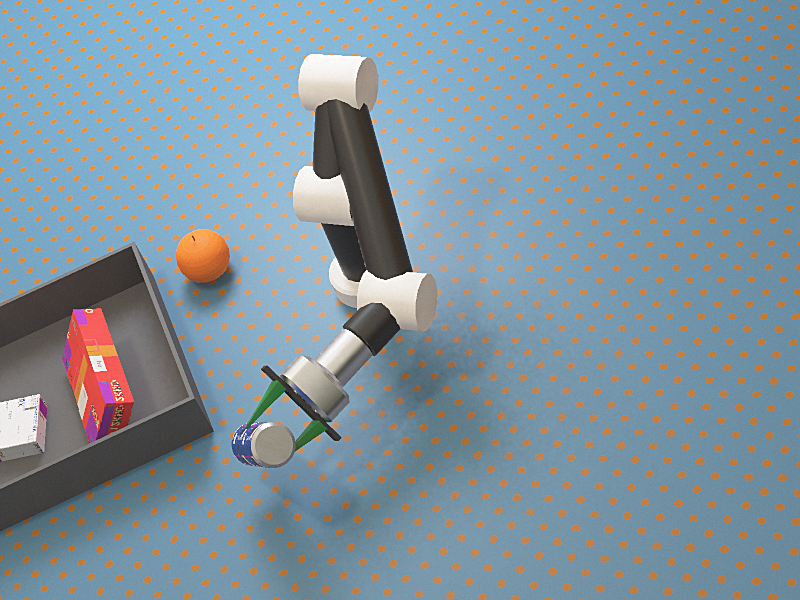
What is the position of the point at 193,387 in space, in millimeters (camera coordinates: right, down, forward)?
(-264, 112, 2366)

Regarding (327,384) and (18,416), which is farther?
(18,416)

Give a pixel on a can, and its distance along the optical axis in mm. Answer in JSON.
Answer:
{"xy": [264, 444], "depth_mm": 2141}

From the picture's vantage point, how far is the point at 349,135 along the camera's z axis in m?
2.269

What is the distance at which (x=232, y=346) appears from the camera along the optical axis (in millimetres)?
2446

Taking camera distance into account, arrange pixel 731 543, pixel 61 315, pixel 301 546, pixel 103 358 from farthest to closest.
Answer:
pixel 61 315, pixel 103 358, pixel 301 546, pixel 731 543

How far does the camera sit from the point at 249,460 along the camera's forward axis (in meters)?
2.187

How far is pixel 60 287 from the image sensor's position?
2.508 m

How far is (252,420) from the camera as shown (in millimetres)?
2204

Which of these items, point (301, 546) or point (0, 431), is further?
point (0, 431)

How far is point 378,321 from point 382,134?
0.470 metres

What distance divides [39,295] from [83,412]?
0.203 metres

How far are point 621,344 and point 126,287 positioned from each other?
0.706 m

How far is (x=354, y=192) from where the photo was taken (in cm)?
226.4

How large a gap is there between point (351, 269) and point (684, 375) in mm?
455

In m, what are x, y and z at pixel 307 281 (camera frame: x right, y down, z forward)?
(-0.124, -0.025, 2.484)

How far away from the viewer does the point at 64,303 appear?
2531 millimetres

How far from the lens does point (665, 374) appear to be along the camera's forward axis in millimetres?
2245
